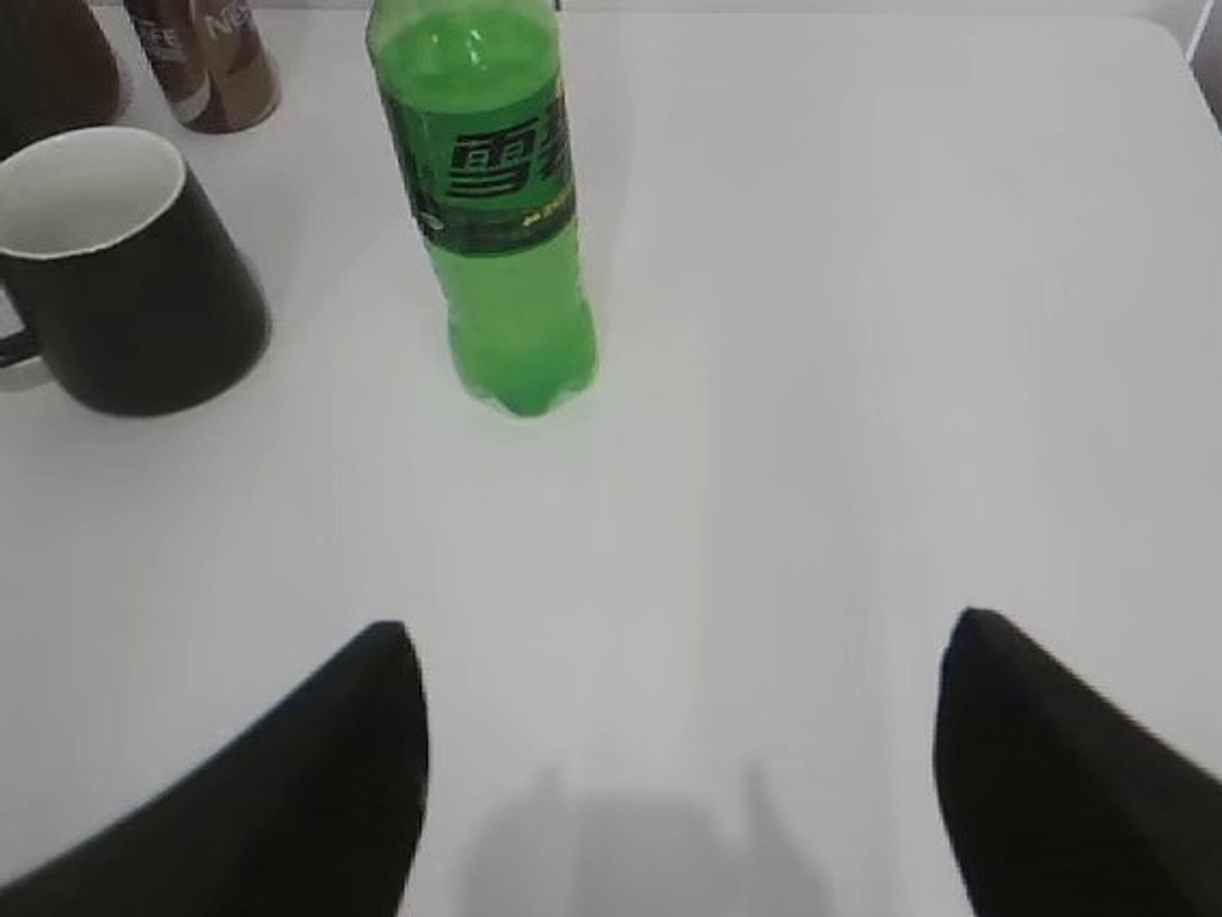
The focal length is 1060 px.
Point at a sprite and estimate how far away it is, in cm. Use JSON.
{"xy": [468, 70], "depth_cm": 31.4}
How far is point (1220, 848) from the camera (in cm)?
7.5
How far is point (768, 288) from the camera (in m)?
0.476
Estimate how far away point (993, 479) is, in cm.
40.9
